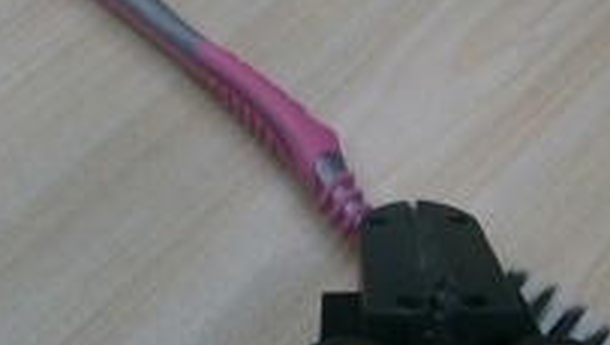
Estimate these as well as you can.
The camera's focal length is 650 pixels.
The camera depth at pixel (268, 295) is 0.121 m.
Of pixel (527, 259) and pixel (311, 28), the camera is closer to pixel (527, 259).
Pixel (163, 133) appears at a camera distance of 0.139 m.
The camera depth at pixel (40, 292) is 0.123 m.
The z-distance from the camera to pixel (476, 43) is 0.146 m.
The distance from the camera to pixel (241, 307) is 0.120 m.
From pixel (311, 28) to pixel (40, 292) it is 0.079 m.
